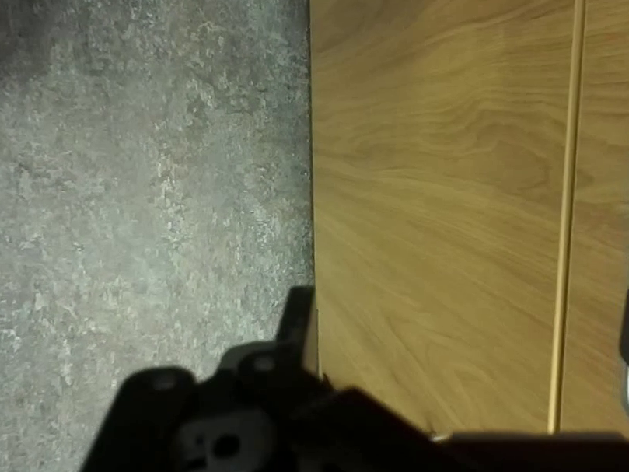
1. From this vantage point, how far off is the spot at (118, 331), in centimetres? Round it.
It's about 92 cm away.
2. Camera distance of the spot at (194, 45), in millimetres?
I'd say 864 mm.
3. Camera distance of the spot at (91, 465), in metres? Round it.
Maybe 0.09 m.
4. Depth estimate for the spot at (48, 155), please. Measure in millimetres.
Approximately 853 mm.
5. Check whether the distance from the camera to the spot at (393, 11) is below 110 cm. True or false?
True.
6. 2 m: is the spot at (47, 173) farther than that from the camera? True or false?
False.
